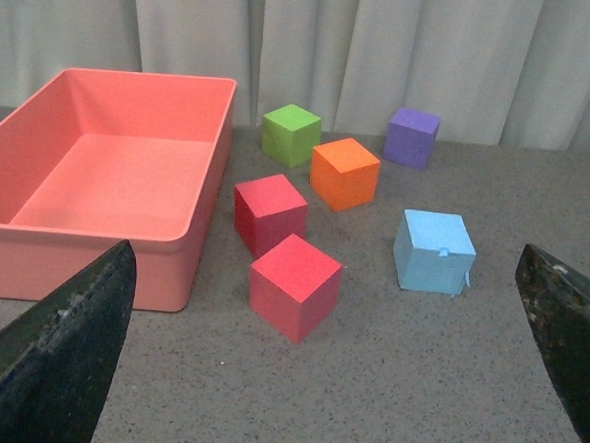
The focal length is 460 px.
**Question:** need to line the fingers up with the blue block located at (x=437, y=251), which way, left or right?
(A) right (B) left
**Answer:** A

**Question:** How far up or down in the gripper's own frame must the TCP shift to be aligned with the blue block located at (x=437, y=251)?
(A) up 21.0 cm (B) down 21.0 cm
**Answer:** B

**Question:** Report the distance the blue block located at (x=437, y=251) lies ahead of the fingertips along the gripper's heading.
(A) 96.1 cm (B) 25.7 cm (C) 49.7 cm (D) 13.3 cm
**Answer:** B

